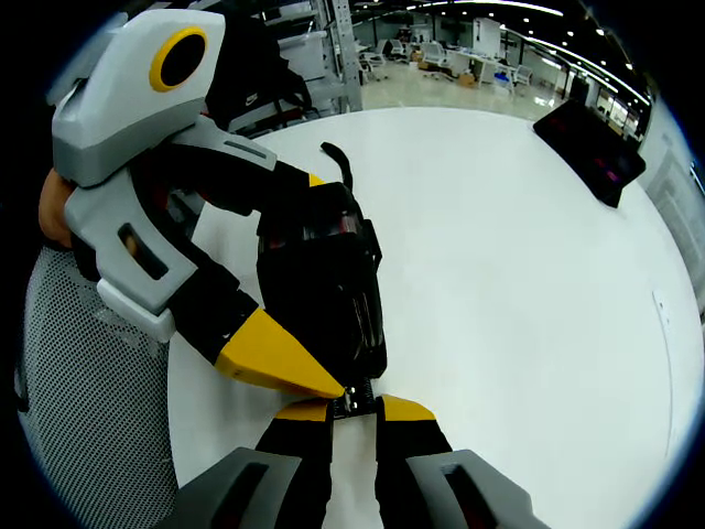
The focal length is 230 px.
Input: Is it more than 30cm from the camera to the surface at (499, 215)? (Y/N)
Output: N.
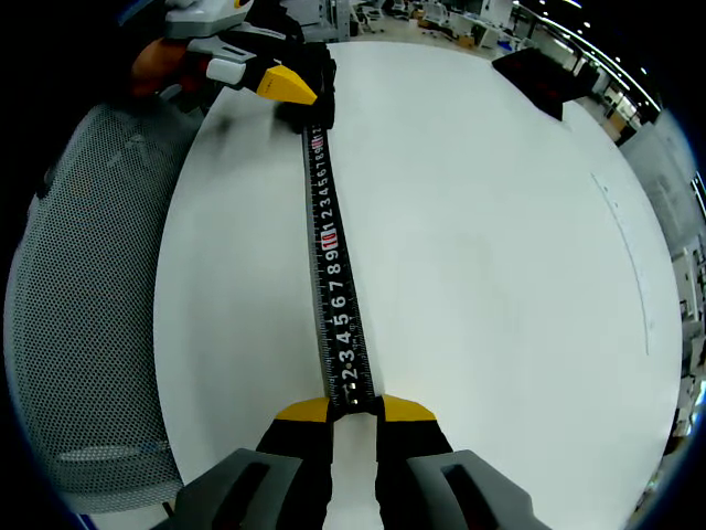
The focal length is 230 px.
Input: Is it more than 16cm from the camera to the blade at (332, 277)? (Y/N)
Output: N.
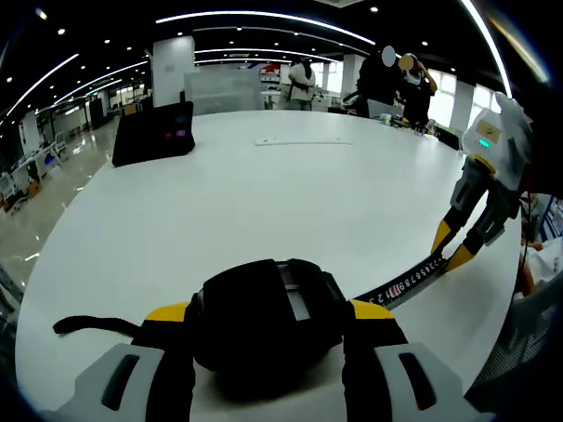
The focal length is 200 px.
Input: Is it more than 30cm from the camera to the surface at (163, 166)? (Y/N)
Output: Y.
